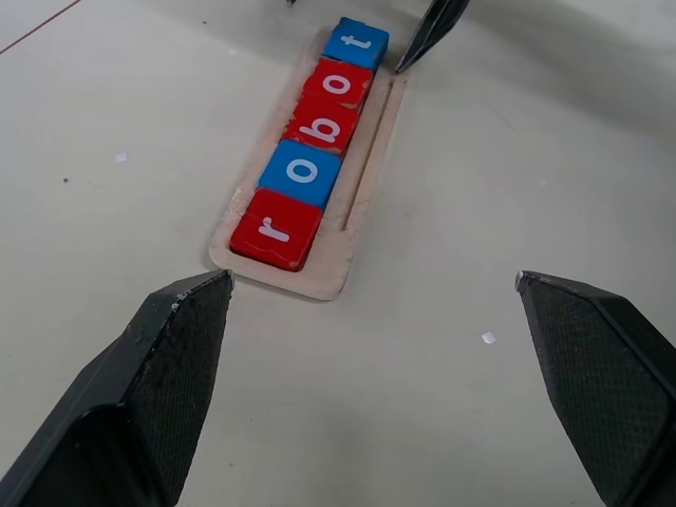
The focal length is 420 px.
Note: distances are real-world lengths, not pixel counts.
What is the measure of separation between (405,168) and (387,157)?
0.035 ft

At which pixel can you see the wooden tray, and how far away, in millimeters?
(344, 226), 188 millimeters

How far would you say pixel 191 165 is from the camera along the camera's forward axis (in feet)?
0.647

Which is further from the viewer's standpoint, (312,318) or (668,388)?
(312,318)

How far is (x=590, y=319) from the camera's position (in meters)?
0.074

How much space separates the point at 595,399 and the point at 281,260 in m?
0.124

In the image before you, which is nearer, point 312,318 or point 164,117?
point 312,318

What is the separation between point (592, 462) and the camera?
73 millimetres

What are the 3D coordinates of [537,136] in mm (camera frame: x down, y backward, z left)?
(-66, -230, -111)

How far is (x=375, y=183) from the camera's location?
204 millimetres

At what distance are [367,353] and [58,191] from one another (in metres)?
0.152

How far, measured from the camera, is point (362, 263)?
0.184 m

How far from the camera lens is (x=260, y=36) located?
0.243 metres

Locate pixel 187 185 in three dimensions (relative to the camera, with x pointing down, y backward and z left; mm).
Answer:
(-32, -192, 69)

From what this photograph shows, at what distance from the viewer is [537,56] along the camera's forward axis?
0.262 m

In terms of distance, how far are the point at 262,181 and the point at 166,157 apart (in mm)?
50

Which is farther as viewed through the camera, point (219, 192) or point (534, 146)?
point (534, 146)

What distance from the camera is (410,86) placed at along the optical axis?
237 millimetres
